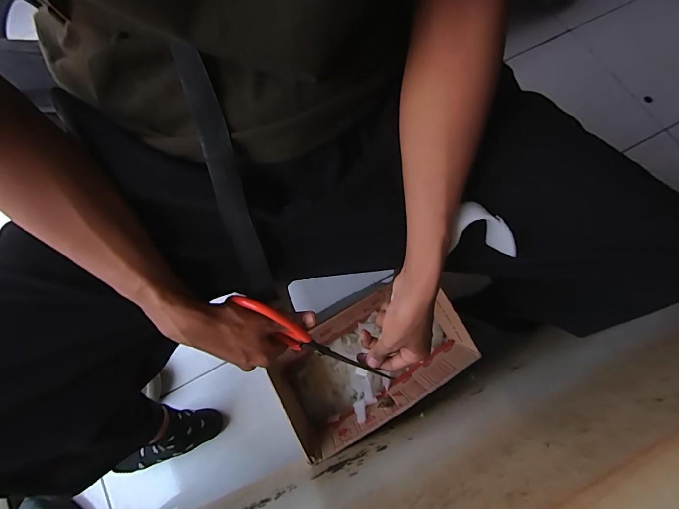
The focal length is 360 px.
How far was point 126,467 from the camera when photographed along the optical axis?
712mm

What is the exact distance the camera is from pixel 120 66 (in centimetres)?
27.2

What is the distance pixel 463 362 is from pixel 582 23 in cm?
111.6

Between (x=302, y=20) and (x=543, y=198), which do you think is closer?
(x=302, y=20)

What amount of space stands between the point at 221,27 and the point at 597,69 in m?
1.226

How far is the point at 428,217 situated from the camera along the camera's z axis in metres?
0.325

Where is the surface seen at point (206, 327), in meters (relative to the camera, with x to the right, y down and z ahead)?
(-0.126, 0.069, 0.345)

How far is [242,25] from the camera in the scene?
22.0 centimetres

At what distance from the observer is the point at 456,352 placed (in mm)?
585

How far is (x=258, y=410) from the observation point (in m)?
0.787

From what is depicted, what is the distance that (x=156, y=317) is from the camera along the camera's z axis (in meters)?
0.336

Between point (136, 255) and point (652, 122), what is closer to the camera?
point (136, 255)

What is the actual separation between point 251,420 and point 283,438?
0.261 feet

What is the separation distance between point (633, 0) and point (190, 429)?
1.654 meters

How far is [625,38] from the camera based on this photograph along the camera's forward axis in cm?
107.9

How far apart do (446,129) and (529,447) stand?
8.93 inches

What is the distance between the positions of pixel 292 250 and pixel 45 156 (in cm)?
20.1

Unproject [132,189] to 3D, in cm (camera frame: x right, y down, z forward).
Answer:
(-17.8, -5.6, 31.2)

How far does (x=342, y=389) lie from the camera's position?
651mm

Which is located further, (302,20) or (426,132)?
(426,132)

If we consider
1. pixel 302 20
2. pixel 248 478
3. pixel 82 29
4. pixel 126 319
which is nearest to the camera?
pixel 302 20

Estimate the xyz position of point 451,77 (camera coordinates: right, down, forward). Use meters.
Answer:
(0.084, -0.133, 0.272)

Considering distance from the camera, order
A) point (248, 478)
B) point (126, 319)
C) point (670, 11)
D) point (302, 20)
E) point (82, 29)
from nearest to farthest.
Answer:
point (302, 20) < point (82, 29) < point (126, 319) < point (248, 478) < point (670, 11)
